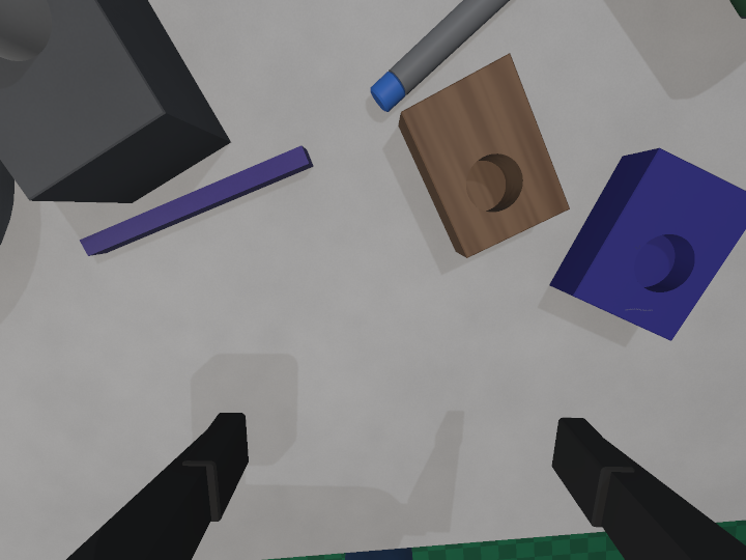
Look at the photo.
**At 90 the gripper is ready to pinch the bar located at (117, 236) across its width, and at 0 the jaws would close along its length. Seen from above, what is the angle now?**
22 deg

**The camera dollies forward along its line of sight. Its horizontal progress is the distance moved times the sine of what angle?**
12 deg

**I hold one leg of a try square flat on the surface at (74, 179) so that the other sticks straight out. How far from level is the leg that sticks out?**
0 deg

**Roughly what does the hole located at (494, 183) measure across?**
2.3cm

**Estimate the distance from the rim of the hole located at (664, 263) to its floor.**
1.0cm

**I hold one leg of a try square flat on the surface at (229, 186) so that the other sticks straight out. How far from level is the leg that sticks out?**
90 deg

